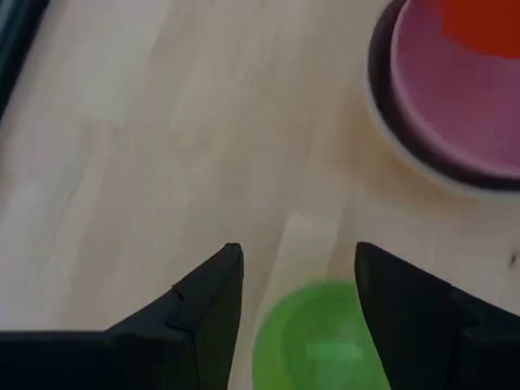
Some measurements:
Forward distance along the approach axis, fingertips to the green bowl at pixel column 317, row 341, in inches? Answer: I'd say 5.2 in.
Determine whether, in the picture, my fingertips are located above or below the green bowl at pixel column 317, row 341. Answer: In the picture, the fingertips are above the green bowl at pixel column 317, row 341.
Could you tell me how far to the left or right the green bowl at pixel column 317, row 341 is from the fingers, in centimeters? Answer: Something like 2.8 cm to the right.
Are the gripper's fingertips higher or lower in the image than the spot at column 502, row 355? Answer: The gripper's fingertips are higher in the image.
